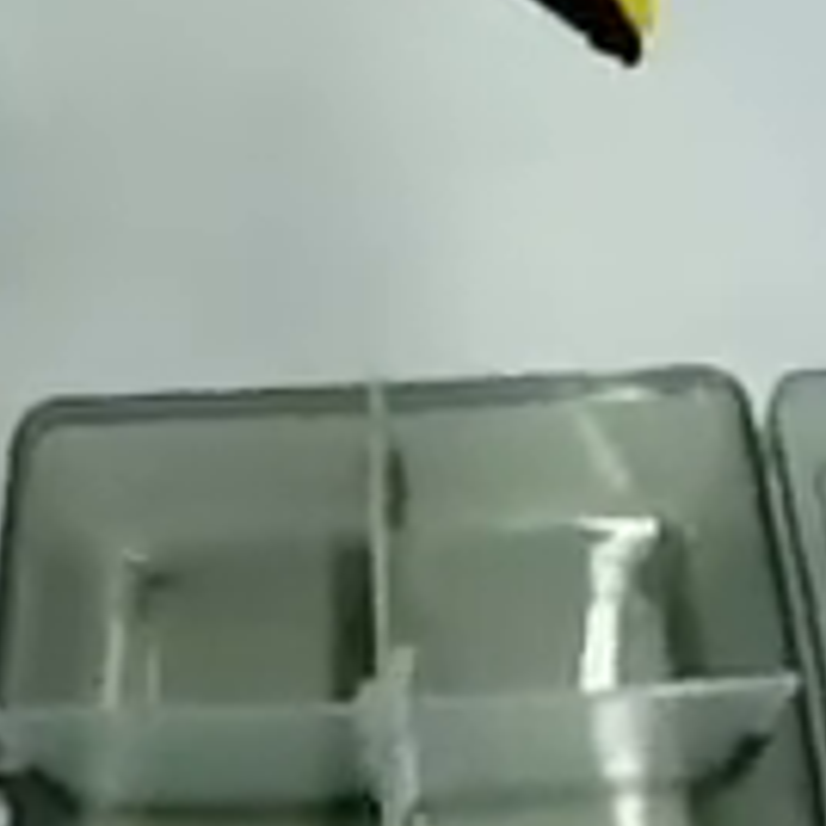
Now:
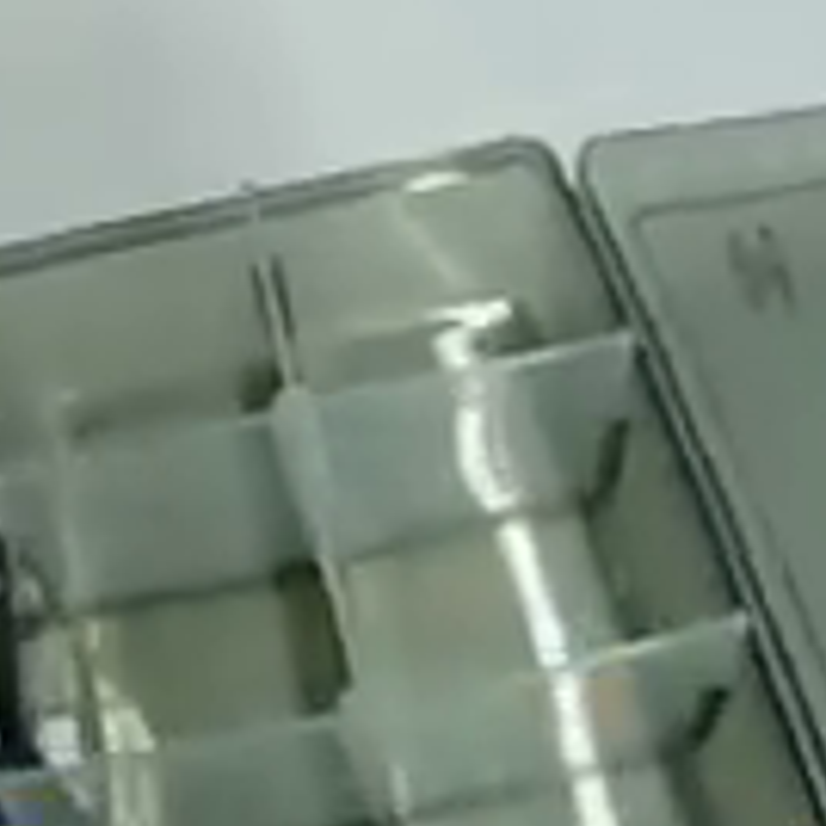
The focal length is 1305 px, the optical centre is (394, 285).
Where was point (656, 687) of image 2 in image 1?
out of view
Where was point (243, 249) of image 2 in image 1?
[360, 435]
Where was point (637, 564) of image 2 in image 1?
out of view
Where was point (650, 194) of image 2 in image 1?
out of view
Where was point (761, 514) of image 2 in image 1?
out of view
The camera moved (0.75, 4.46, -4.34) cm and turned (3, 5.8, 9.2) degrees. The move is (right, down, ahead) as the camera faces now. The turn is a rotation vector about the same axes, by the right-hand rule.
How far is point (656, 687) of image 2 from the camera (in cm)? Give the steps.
Match in image 1: out of view, so can't triangulate
Depth by eye ≈ 19.1 cm
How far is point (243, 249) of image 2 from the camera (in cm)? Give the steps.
Match in image 1: (360, 435)
Lens distortion: small
With the camera's turn undone = (360, 435) rotated by (-3, -5.8, -9.2) degrees = (257, 520)
Parallax in y = 520 - 249 = 271 px
Pixels from centre = 520 - 285 = 235 px
Depth = (focal length · move down - pixels from centre · move ahead) / parallax = (1305 · 4.46 - 235 · (-4.34)) / 271 = (5820.3 - (-1019.9)) / 271 = 6840.2 / 271 = 25.2 cm
